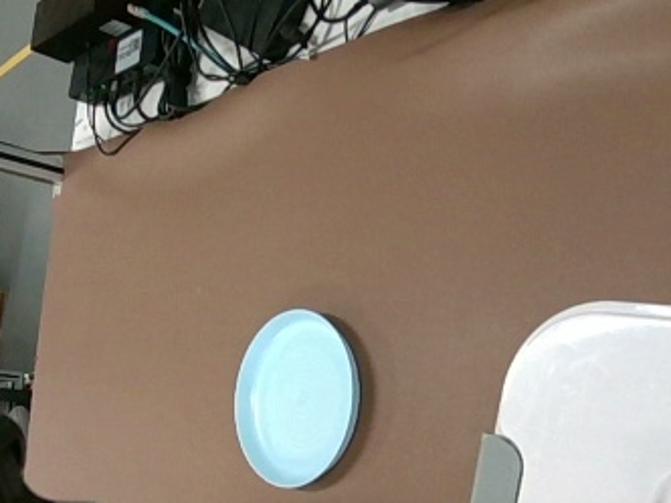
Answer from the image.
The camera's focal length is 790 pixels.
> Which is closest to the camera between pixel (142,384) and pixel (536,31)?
pixel (536,31)
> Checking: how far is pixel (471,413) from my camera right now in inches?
26.0
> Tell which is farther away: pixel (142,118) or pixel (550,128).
pixel (142,118)
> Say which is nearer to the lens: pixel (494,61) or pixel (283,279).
pixel (494,61)
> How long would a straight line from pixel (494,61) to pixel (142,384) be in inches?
24.9
